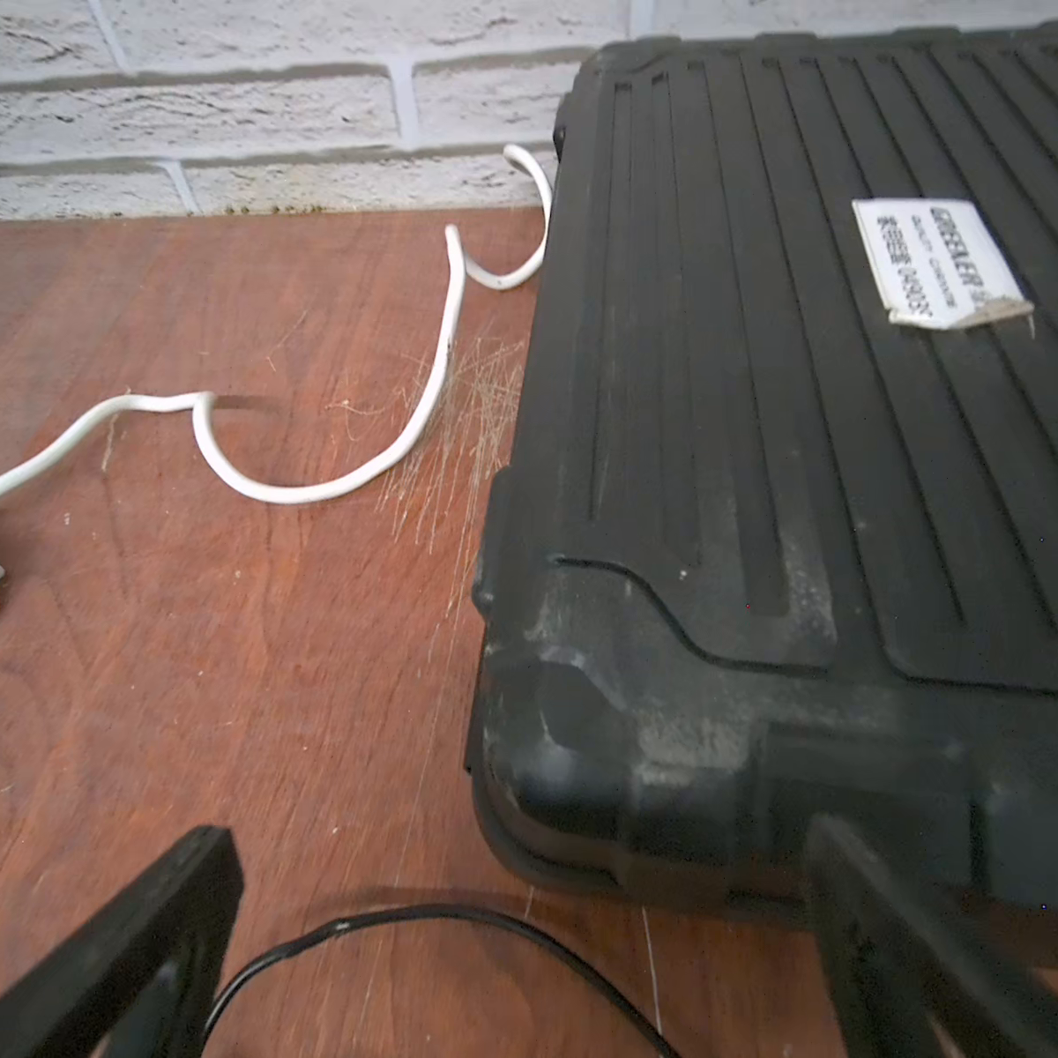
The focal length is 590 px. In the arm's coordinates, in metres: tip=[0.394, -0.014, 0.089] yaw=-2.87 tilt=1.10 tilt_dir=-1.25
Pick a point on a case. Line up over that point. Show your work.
Case: pixel (943, 459)
Going straight down, the gripper lands at: (562, 913)
Offset right in the image ~ 0.096 m
Offset up in the image ~ 0.080 m
Image right, in the arm's axes = (cos(yaw), sin(yaw)) = (cos(-2.87), sin(-2.87)) = (-0.963, -0.268)
Image up, in the arm's axes = (-sin(yaw), cos(yaw)) = (0.268, -0.963)
Move = offset right * image right + offset up * image up = 0.096 * (-0.963, -0.268) + 0.080 * (0.268, -0.963) = (-0.071, -0.103) m
Target = tip + move = (0.394, -0.014) + (-0.071, -0.103) = (0.323, -0.117) m
Distance to move = sqrt((-0.071)**2 + (-0.103)**2) = 0.125 m
Lined up already (within 0.02 m)? 0.125 >= 0.02, so no
